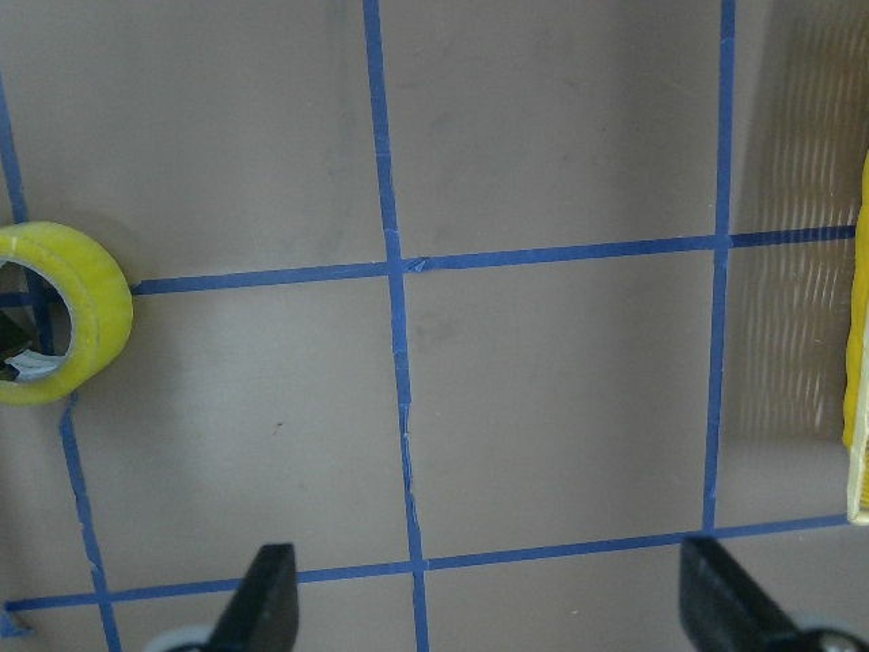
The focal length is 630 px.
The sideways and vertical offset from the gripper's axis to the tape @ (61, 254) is 24 centimetres left and 8 centimetres up.
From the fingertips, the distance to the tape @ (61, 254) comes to 34 centimetres.
